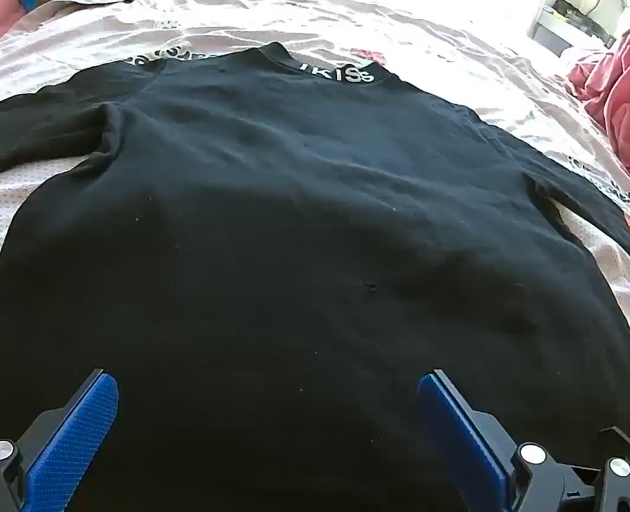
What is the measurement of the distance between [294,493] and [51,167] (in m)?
0.25

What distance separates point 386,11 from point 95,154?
771 millimetres

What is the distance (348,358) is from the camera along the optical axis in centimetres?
16.0

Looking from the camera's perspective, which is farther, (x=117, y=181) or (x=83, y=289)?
(x=117, y=181)

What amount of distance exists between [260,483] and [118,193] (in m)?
0.15

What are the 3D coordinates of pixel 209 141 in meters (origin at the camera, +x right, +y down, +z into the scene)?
(-0.073, -0.082, 0.245)

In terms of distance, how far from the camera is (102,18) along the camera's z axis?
405 millimetres

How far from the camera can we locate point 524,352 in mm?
182

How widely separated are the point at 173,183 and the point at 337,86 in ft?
0.82

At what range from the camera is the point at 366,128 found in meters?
0.32

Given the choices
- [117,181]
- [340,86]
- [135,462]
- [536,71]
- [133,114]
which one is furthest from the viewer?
[536,71]

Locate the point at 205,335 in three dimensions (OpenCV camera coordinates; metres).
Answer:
(-0.046, 0.034, 0.148)

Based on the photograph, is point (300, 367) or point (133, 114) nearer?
point (300, 367)

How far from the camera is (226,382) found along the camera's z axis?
0.14 m

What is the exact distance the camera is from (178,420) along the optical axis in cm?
12.8

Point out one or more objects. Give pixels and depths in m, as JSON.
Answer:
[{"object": "black sweater", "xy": [301, 277], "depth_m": 0.175}]

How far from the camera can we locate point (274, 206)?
0.635 ft

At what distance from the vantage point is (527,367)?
17.7 centimetres
